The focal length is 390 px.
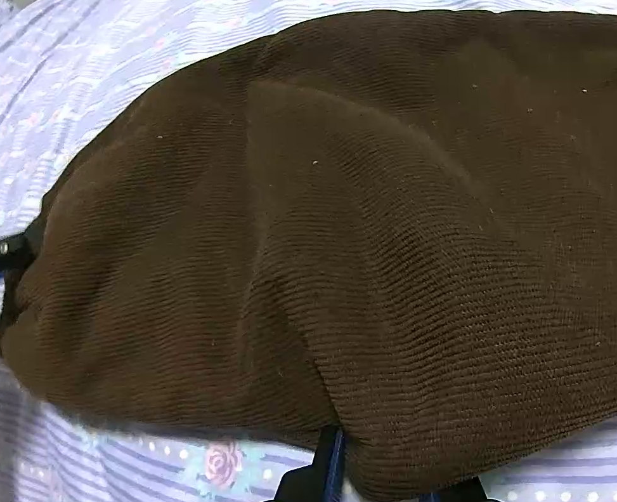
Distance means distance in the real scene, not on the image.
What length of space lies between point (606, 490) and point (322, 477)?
3.65 inches

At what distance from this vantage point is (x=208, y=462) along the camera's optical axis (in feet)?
0.42

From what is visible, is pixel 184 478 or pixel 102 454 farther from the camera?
pixel 102 454

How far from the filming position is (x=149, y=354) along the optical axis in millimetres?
133

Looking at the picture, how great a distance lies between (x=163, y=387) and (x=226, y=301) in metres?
0.04

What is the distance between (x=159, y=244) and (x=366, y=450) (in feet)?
0.37

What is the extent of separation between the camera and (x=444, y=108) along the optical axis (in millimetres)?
143

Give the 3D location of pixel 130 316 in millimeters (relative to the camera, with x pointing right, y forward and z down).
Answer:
(-71, 141, 22)

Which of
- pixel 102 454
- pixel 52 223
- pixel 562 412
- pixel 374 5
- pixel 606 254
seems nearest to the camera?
pixel 562 412

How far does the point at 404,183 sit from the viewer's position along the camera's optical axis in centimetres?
11.4

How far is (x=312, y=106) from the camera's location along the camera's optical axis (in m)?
0.14

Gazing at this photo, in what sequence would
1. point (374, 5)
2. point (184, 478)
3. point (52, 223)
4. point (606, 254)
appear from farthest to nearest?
point (374, 5) → point (52, 223) → point (184, 478) → point (606, 254)

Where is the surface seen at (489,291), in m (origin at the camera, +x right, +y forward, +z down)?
(0.045, 0.090, 0.009)

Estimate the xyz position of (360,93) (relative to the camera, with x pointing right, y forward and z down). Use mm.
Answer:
(19, 152, -66)

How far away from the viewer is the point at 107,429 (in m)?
0.15

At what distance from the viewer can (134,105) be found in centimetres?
19.5

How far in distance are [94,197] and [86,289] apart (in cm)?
4.1

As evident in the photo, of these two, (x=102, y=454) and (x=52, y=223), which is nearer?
(x=102, y=454)

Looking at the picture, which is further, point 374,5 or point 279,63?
point 374,5

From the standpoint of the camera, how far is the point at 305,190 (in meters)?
0.13

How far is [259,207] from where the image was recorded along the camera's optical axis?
13.6 centimetres

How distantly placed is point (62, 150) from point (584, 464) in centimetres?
42.5
